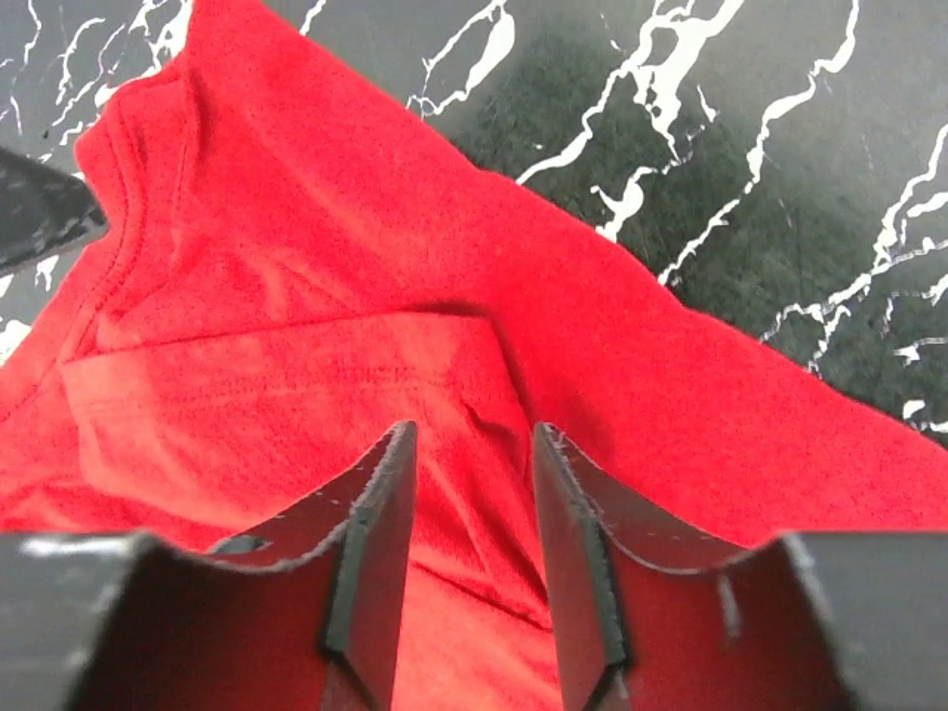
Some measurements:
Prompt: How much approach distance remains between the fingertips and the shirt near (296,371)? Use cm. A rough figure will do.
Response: 5

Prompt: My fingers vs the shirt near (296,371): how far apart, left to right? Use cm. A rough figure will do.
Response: 6 to the left

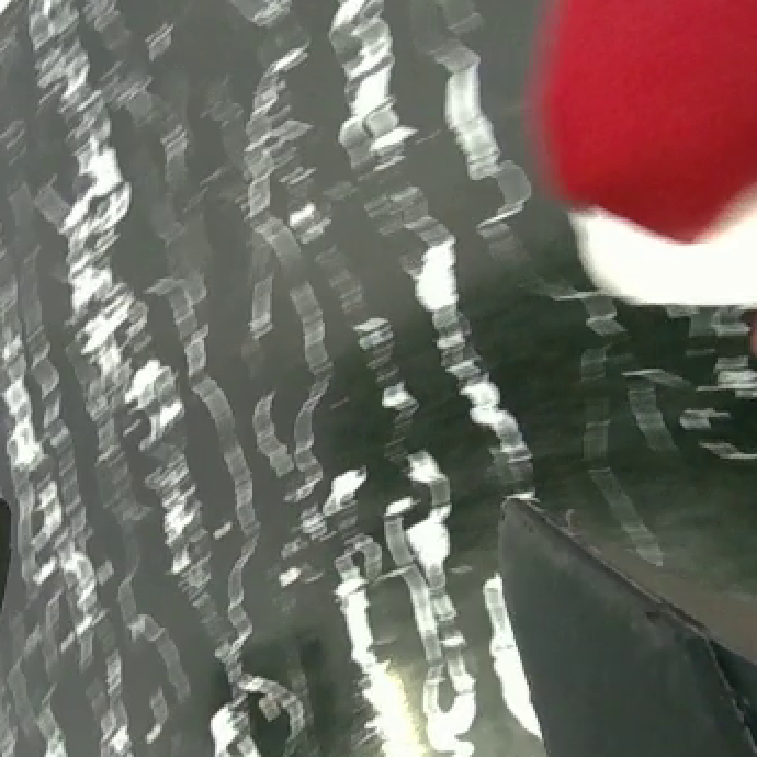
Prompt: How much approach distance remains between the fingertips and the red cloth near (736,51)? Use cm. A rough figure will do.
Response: 6

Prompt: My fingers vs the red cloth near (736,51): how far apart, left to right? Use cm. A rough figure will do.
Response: 8 to the right

